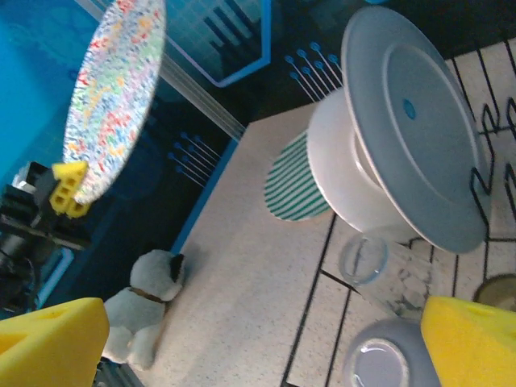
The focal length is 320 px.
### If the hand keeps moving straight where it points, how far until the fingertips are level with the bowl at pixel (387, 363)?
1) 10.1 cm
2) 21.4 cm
1) 10.1 cm

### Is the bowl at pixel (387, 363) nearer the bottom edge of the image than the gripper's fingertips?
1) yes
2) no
1) yes

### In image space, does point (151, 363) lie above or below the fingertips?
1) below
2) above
1) below

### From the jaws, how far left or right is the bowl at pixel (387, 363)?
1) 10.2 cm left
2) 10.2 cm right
2) 10.2 cm right

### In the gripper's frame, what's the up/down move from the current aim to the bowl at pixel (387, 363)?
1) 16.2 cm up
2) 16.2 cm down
2) 16.2 cm down

